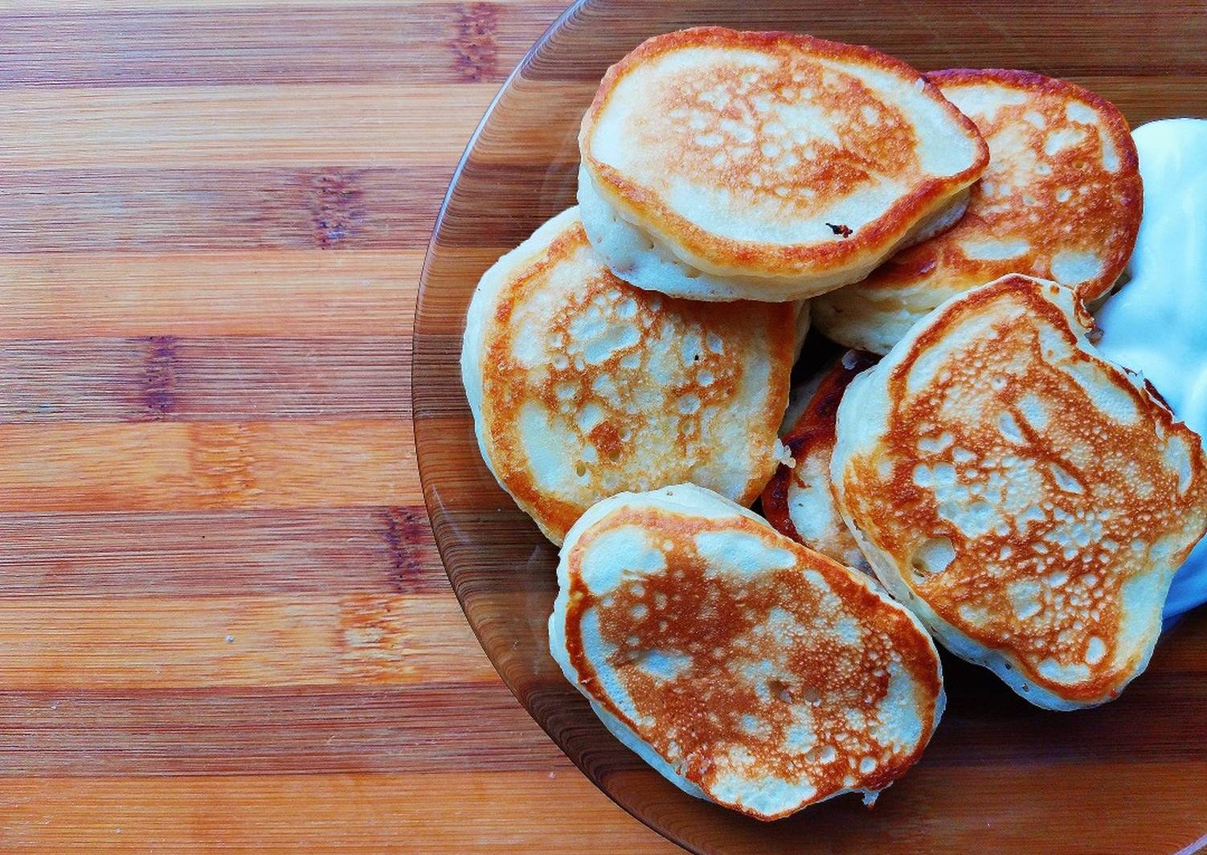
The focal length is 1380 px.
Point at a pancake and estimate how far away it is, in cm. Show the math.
Position in the image: (767, 165)
Opposite edges: (582, 172), (984, 153)
Apparent size = sqrt((984 - 582)**2 + (172 - 153)**2) = 402 px
Physical size ~ 9.2 cm
Depth = focal length * physical size / apparent size = 1380 * 9.2 / 402 = 31.6 cm
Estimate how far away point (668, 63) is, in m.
0.322
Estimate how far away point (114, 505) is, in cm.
40.0
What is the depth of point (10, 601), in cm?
40.2
